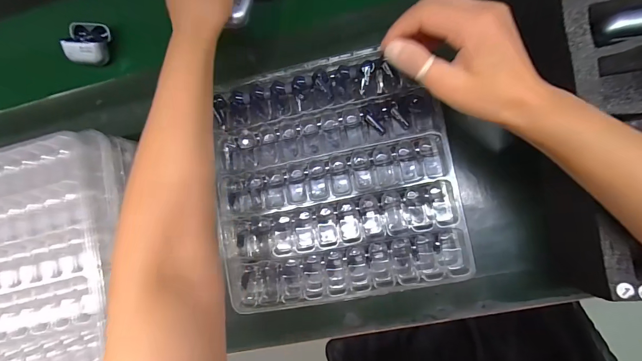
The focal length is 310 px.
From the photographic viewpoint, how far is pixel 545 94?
0.221 m

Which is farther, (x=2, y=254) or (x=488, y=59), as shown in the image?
(x=2, y=254)

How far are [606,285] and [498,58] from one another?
21.1 centimetres

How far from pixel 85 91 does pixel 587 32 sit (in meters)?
0.581

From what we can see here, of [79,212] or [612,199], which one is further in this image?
[79,212]

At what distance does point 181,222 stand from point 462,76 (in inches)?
9.44

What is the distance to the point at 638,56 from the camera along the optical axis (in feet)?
0.943

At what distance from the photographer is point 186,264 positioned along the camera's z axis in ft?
0.765

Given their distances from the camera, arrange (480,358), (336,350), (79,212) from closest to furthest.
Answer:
1. (79,212)
2. (480,358)
3. (336,350)

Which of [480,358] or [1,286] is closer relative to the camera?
[1,286]

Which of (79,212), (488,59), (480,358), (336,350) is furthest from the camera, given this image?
(336,350)

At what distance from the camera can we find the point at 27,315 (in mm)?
330

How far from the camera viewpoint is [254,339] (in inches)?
15.21

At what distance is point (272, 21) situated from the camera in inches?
16.49

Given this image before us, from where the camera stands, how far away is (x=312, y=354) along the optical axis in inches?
19.44

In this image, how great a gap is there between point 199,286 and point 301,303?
0.128 m

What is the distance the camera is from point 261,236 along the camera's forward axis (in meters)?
0.357

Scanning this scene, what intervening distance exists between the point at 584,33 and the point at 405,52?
0.168 meters

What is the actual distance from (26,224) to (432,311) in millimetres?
457

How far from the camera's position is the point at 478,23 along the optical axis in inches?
8.63

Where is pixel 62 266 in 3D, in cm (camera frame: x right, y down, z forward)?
(-27.4, 9.1, 33.0)

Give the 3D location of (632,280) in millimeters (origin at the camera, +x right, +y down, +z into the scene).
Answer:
(256, 82, 256)

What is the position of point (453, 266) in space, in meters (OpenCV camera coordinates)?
(0.136, 0.088, 0.319)
